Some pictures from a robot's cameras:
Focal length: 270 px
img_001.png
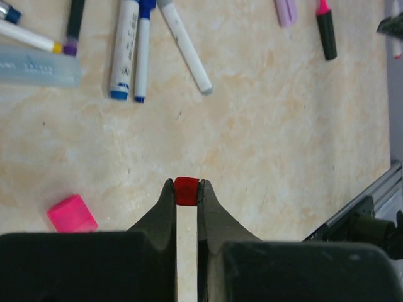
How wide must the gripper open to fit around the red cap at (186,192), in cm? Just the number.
1.0

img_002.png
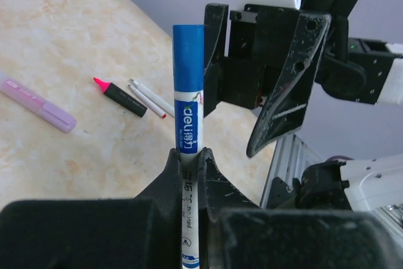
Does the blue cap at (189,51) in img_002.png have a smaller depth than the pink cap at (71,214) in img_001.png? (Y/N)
Y.

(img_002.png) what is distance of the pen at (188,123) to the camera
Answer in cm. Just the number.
12.9

